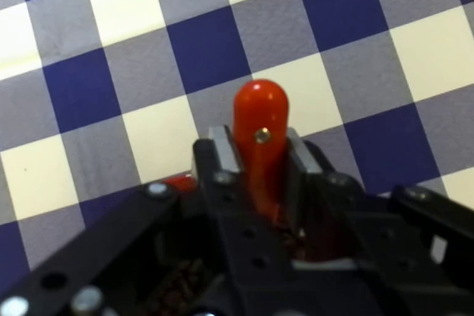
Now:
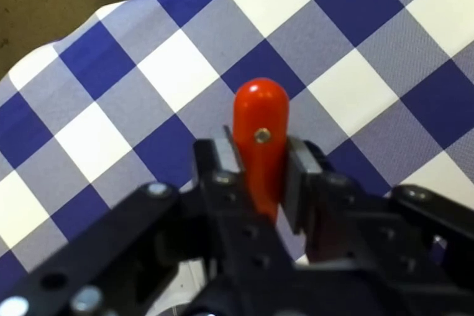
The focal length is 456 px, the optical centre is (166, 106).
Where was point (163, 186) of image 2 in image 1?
on the gripper
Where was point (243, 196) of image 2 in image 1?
on the gripper
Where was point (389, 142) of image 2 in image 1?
[138, 67]
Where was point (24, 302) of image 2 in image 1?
on the gripper
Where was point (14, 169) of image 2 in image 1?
out of view
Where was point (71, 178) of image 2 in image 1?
out of view
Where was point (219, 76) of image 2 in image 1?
out of view
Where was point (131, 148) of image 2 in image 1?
out of view
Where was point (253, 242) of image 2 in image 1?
on the gripper
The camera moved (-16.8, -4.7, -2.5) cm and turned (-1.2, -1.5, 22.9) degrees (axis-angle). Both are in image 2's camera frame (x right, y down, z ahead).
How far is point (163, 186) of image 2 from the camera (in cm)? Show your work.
In image 1: it moves with the camera, so can't triangulate
Estimated depth ~ 12.2 cm
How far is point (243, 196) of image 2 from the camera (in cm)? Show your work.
In image 1: it moves with the camera, so can't triangulate
Estimated depth ~ 12.1 cm
